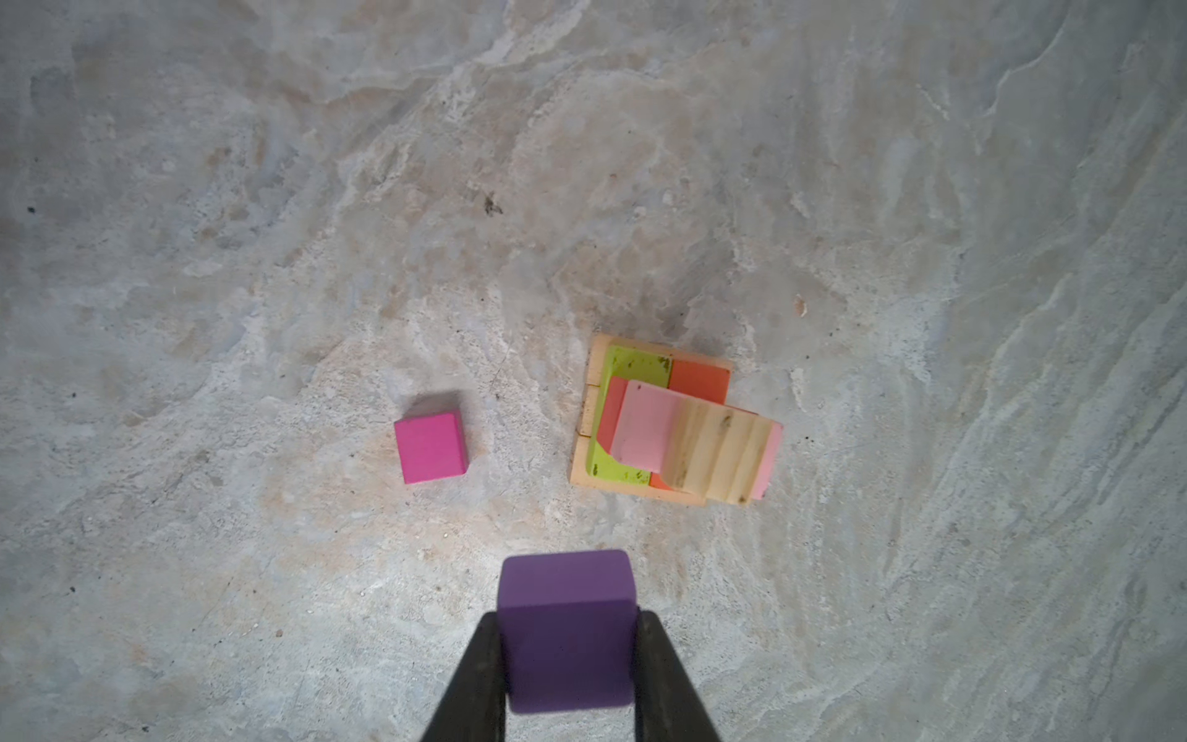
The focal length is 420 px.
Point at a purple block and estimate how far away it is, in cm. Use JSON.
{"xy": [566, 596], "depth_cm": 8.8}
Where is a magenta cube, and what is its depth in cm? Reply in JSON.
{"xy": [430, 439], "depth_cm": 20.6}
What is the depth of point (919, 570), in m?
0.260
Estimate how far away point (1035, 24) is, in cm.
23.3
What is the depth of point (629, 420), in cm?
15.4
